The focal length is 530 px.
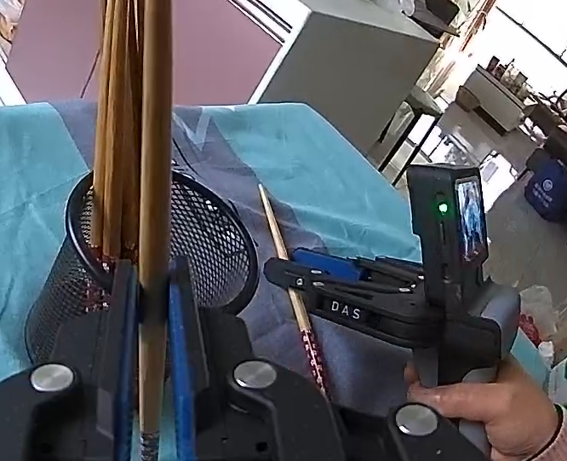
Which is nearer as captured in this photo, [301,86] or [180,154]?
[180,154]

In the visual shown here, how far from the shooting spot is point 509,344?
0.293 metres

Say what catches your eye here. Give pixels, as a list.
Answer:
- mesh cup (194, 244)

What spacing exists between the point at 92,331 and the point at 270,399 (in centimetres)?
3.7

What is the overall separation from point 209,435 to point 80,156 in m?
0.313

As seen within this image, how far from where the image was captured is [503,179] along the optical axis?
4.374m

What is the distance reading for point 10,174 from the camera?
30.4cm

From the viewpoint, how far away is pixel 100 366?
84mm

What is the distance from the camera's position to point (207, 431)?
77mm

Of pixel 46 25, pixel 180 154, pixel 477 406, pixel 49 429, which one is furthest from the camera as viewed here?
pixel 46 25

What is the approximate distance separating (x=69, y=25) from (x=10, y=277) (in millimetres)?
1070

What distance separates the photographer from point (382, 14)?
1.022 m

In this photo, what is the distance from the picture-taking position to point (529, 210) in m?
4.332

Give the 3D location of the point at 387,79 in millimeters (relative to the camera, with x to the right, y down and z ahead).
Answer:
(235, -313, 1092)

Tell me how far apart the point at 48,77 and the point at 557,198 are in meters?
4.227

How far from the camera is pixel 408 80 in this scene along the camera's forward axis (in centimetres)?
118.5

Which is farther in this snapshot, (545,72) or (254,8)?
(545,72)

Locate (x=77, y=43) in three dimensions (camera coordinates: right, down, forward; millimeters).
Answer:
(-480, -439, 1113)
